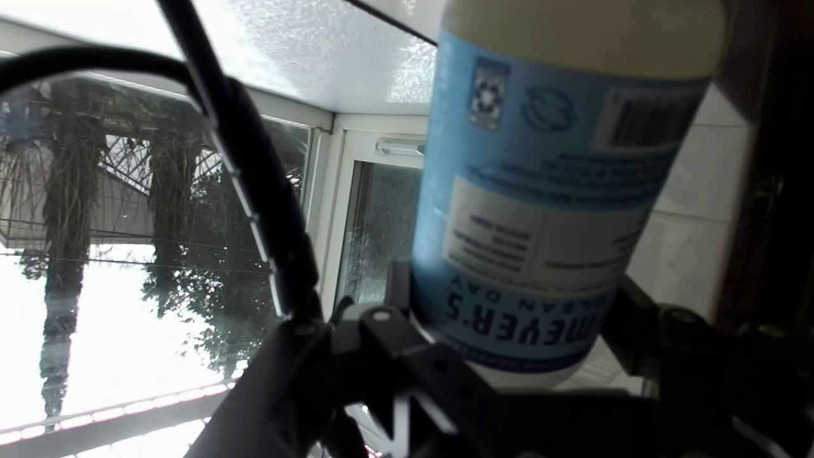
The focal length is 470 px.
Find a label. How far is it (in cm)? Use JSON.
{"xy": [528, 190], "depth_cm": 10.0}
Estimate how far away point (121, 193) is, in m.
0.467
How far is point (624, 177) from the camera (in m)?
0.098
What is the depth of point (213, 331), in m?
0.572
